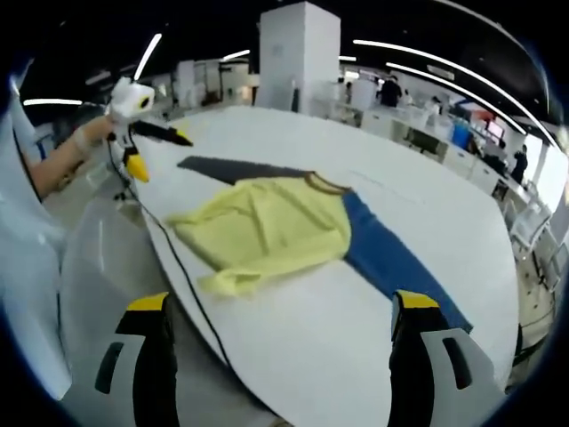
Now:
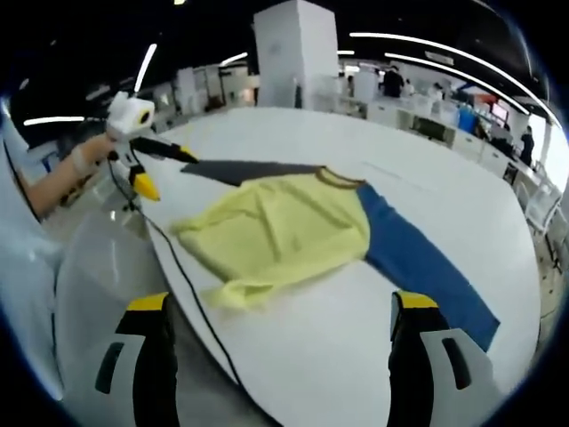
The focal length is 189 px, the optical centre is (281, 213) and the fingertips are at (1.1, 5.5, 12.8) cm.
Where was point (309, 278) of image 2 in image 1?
[293, 272]
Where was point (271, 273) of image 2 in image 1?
[260, 264]
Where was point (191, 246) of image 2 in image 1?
[187, 238]
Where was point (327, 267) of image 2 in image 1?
[310, 263]
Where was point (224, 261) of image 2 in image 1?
[217, 253]
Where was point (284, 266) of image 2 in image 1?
[271, 259]
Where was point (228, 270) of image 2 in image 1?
[221, 261]
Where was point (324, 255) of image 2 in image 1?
[308, 253]
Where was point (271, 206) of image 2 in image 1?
[262, 206]
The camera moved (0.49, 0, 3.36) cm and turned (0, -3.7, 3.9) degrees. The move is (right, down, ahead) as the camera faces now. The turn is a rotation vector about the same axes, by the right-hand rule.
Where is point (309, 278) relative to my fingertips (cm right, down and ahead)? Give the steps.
In image 1: (293, 272)
Lens distortion: small
Without the rotation = (293, 272) rotated by (0, 3.7, -3.9) degrees = (309, 271)
Shift in y = 271 − 278 = -7 px, too small to triangulate
Depth by eye ≈ 25.7 cm
Right of the camera ≈ 4.0 cm
Down from the camera ≈ 9.3 cm
Offset = (right, down, depth) − fingertips = (4.0, 9.3, 25.7) − (1.1, 5.5, 12.8) = (2.9, 3.8, 12.9) cm
Between the fingers? no
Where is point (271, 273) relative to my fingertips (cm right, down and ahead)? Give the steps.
In image 1: (260, 264)
Lens distortion: small
Without the rotation = (260, 264) rotated by (0, 3.7, -3.9) degrees = (276, 265)
Shift in y = 265 − 273 = -8 px, too small to triangulate
Depth by eye ≈ 23.9 cm
Right of the camera ≈ -1.3 cm
Down from the camera ≈ 7.9 cm
Offset = (right, down, depth) − fingertips = (-1.3, 7.9, 23.9) − (1.1, 5.5, 12.8) = (-2.4, 2.4, 11.1) cm
Between the fingers? no
